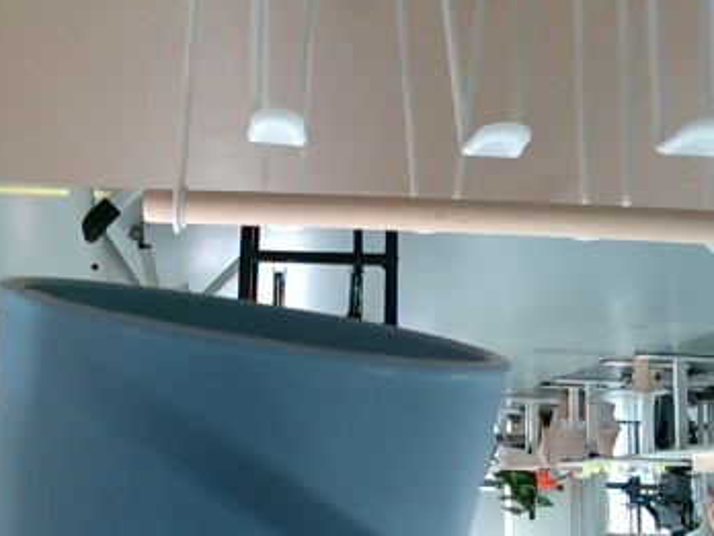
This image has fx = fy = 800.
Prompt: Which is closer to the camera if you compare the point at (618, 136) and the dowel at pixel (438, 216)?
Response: dowel at pixel (438, 216)

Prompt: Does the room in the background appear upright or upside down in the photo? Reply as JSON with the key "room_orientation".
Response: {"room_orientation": "upside down"}

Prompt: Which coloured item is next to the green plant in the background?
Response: A red-orange object

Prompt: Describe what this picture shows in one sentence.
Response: A large blue cup-like container fills the foreground near a pale wooden rod and thin white strands with white tips, with a cluttered room appearing upside down behind.

